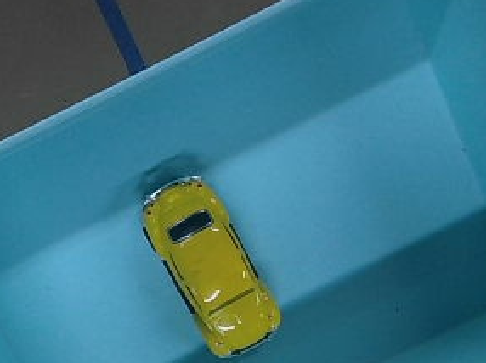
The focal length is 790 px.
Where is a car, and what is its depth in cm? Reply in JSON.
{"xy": [191, 233], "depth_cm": 44.3}
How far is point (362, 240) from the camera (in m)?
0.49
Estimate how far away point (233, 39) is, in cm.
36.6
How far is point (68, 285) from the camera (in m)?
0.49
